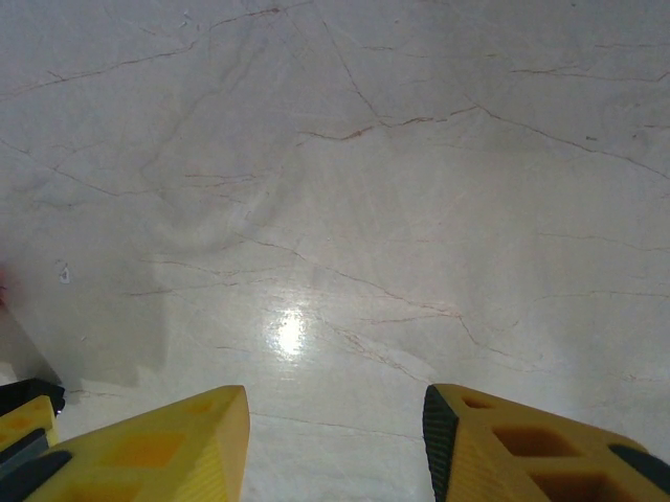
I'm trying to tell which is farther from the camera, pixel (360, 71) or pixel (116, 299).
pixel (116, 299)
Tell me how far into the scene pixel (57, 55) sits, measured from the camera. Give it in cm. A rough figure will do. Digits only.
17
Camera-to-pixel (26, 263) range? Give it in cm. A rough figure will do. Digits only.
20
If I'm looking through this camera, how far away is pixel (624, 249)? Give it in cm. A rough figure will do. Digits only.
16
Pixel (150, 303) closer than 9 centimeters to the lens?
no
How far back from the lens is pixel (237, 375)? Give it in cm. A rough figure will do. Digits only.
21
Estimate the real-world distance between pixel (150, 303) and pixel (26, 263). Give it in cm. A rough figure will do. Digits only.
7
